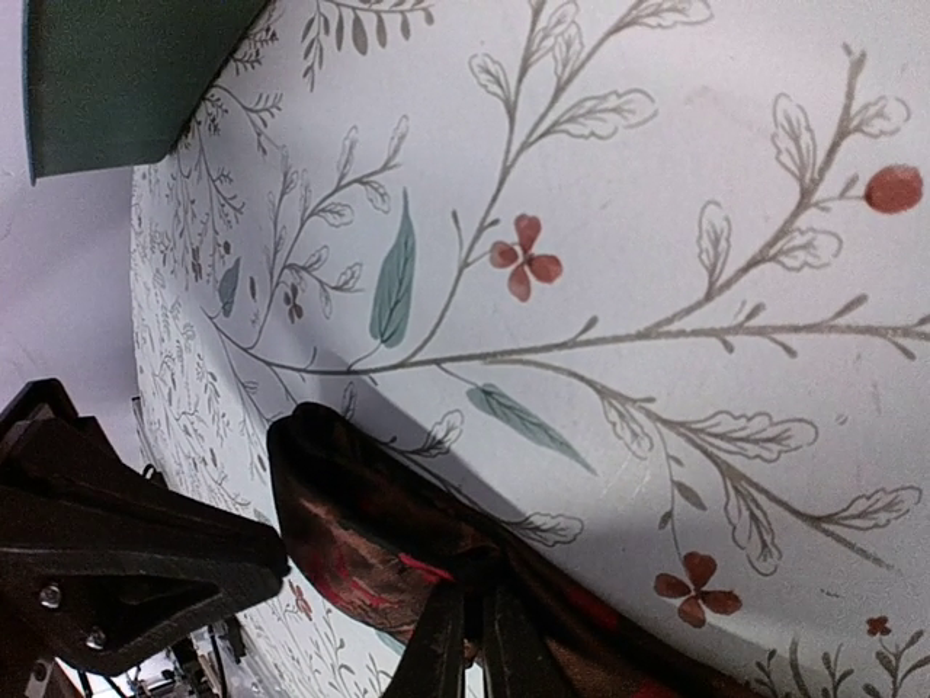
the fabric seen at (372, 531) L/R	left
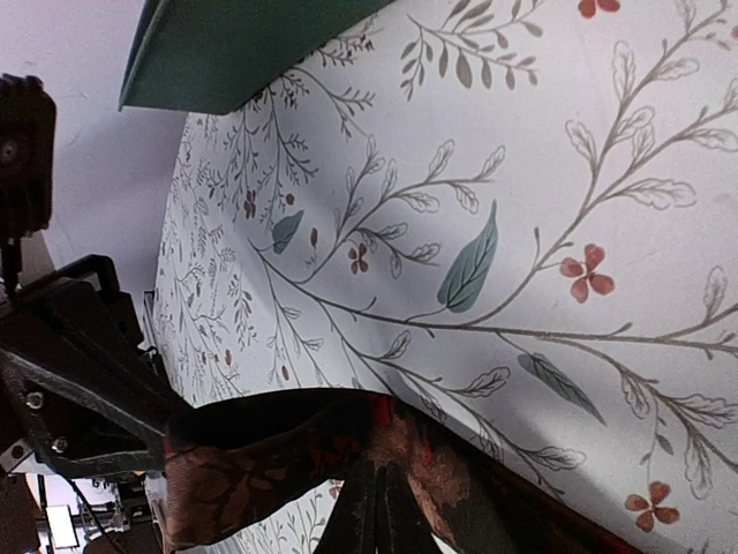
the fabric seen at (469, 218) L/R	right
